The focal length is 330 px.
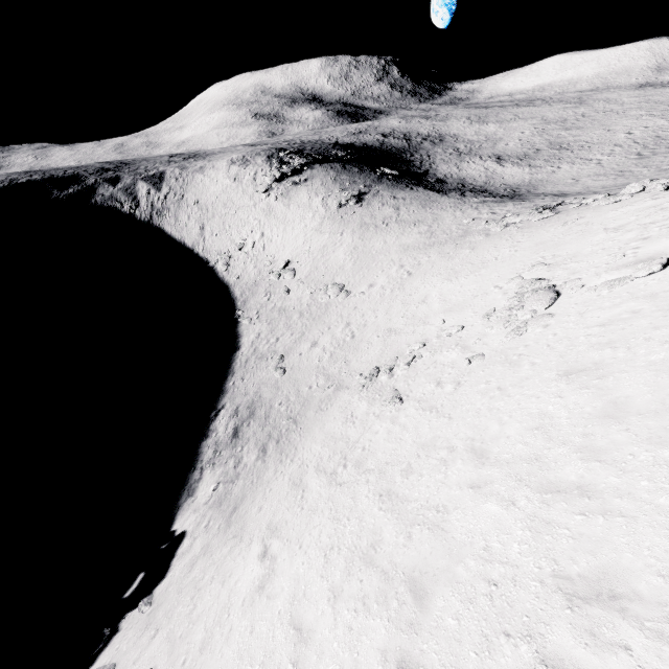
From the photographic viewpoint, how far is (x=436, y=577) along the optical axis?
692cm

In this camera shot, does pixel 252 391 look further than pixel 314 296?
No

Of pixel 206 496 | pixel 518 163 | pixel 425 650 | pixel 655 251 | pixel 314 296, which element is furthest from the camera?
pixel 518 163

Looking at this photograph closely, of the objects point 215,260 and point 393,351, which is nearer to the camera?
point 393,351

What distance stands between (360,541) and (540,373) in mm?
7509

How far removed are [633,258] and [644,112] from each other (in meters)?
74.2

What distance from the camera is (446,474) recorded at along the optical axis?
9688 mm

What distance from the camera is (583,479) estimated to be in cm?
667

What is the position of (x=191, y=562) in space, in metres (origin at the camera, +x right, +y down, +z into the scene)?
(-5.45, 8.72, 12.77)

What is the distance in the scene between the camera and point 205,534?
1403cm

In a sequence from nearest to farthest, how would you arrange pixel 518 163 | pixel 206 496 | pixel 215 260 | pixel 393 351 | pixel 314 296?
pixel 206 496 < pixel 393 351 < pixel 314 296 < pixel 215 260 < pixel 518 163

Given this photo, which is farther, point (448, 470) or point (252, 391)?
point (252, 391)

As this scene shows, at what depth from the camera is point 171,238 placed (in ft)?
163

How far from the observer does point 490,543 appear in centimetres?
680

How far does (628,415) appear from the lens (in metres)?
7.18

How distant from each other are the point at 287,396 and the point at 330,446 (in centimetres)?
800

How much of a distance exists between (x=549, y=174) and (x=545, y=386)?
52.0 metres

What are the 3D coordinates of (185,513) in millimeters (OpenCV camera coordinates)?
(-7229, 8701, 16234)

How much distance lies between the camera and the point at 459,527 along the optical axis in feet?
25.3

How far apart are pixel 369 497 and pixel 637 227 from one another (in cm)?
1622

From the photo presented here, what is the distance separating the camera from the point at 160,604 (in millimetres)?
11484

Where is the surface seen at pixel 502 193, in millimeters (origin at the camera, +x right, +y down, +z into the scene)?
(21066, -17653, 42000)

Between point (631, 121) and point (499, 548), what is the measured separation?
8069 cm
